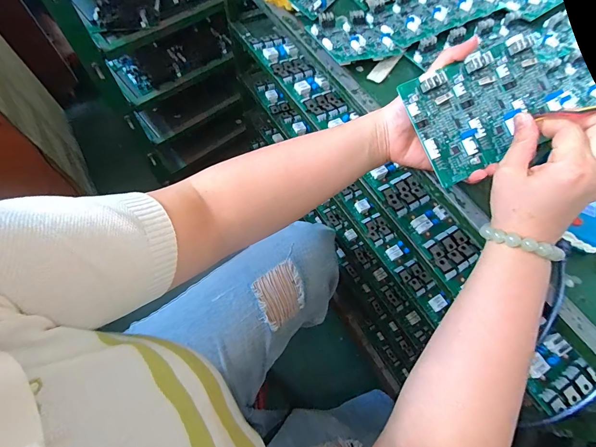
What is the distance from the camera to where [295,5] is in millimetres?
468

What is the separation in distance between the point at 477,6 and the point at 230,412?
24.44 inches

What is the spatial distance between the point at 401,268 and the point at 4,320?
508 millimetres

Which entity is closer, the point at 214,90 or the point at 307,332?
the point at 214,90

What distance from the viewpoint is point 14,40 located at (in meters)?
1.219

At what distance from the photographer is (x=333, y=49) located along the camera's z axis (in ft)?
1.362

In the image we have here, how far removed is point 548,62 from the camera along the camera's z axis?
1.410 feet

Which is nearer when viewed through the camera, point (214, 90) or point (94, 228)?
point (94, 228)

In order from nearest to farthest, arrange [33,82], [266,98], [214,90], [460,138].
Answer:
[460,138]
[266,98]
[214,90]
[33,82]

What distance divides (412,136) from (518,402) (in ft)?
0.817

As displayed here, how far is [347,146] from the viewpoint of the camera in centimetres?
33.1

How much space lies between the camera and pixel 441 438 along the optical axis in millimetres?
240

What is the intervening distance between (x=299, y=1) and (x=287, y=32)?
0.157ft

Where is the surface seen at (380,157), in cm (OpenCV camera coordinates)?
(8.9, -7.0, 34.7)

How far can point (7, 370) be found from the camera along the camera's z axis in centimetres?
14.6

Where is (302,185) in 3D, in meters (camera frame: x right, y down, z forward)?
(0.005, -0.038, 0.324)

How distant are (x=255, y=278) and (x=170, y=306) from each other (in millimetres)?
150

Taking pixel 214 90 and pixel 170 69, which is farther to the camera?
pixel 214 90

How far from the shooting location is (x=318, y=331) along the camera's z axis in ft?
3.550

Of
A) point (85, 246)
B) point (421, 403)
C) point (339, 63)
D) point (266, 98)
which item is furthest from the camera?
point (266, 98)

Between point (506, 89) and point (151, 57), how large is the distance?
83.3cm

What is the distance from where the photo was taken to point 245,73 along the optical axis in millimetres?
755

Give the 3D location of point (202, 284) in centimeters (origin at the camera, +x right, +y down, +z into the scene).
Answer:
(-14.5, 9.2, 48.9)
